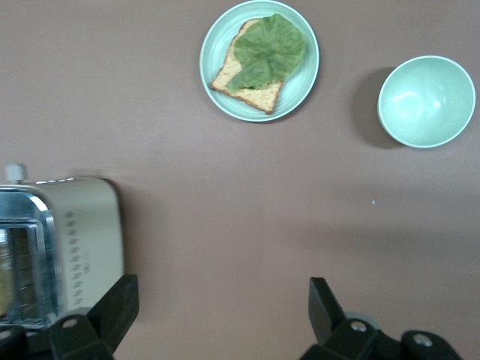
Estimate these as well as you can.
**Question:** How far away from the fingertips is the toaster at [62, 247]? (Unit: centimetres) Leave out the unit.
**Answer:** 34.3

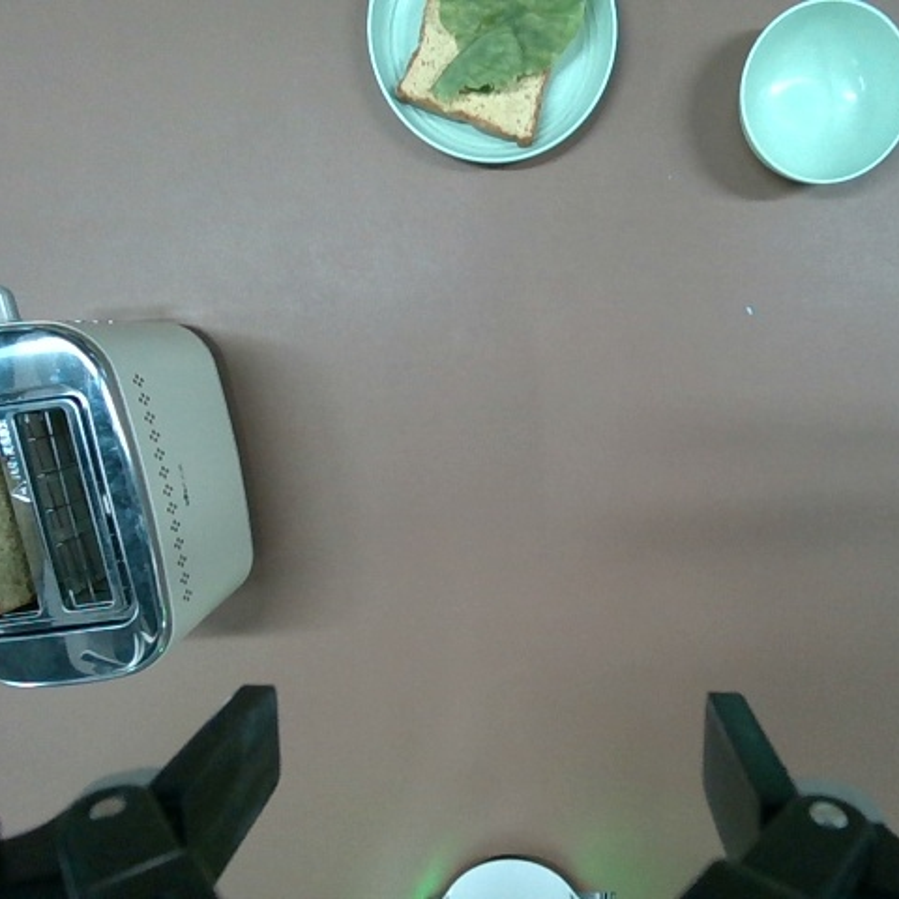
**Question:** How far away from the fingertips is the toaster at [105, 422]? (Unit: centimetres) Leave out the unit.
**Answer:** 42.3

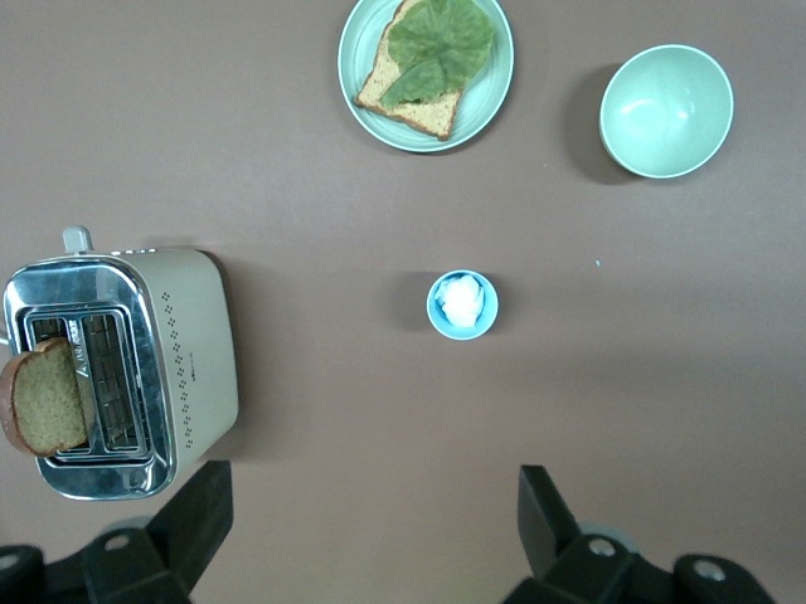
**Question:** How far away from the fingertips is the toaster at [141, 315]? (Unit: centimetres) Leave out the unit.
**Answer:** 39.0

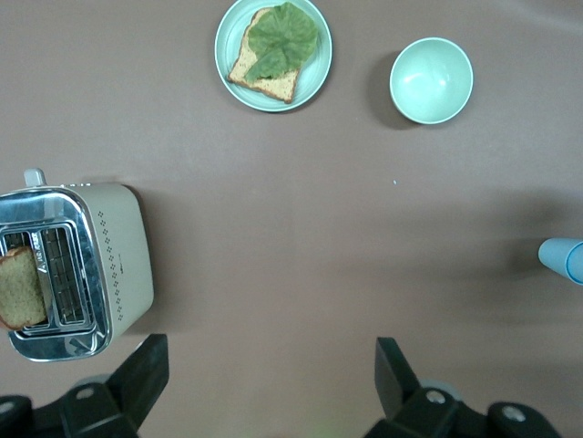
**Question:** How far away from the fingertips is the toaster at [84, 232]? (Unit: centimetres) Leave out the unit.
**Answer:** 42.7

